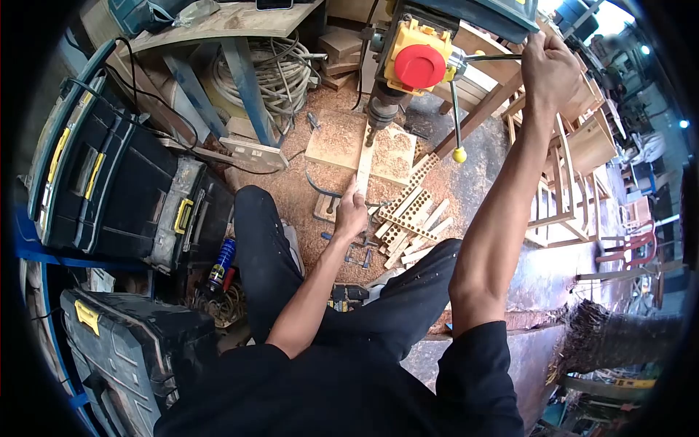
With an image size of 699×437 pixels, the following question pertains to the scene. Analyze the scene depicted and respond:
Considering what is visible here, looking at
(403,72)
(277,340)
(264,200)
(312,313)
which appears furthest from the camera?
(264,200)

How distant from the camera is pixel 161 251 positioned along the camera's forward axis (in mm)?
434

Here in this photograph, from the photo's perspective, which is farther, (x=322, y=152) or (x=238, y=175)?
(x=238, y=175)

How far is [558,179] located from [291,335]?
1.190 metres

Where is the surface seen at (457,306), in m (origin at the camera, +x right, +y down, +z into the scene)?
(0.133, 0.125, 0.261)

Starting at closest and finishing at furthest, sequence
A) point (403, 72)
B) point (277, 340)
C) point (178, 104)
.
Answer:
point (403, 72)
point (277, 340)
point (178, 104)

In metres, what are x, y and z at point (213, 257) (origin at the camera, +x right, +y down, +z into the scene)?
(-0.544, 0.167, 0.705)

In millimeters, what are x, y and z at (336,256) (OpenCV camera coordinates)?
(-39, 78, 395)

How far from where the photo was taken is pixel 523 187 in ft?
0.625

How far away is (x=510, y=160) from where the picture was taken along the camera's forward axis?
0.678 ft

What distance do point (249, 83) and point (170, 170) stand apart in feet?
1.072

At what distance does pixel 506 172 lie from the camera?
21.1cm

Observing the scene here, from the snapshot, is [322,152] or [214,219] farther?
[214,219]

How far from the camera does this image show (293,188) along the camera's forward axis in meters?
0.923

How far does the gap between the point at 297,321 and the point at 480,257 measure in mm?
291

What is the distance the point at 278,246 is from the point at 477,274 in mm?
398

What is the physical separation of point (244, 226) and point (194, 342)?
26.9cm

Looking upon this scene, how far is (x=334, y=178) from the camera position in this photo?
0.518 m

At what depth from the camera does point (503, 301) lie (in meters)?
0.222

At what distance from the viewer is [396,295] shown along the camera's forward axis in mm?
500

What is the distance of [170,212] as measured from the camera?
1.484ft

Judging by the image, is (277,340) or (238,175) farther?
(238,175)

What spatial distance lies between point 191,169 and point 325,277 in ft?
1.607
